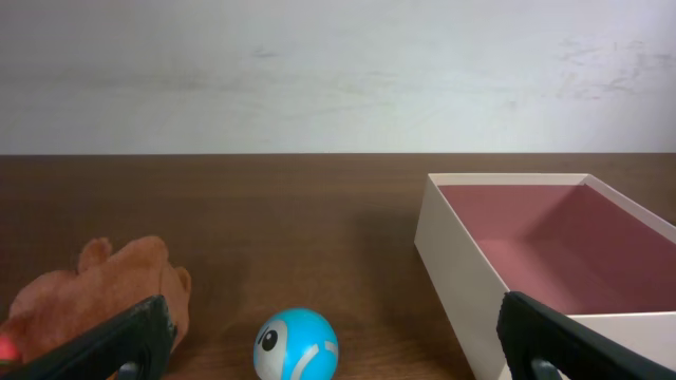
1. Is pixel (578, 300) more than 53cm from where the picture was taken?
No
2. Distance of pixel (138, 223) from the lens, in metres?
0.41m
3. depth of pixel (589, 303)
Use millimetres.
336mm
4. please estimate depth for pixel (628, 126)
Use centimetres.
68cm
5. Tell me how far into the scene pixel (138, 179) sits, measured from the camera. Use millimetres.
502mm
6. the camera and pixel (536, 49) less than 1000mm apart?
Yes
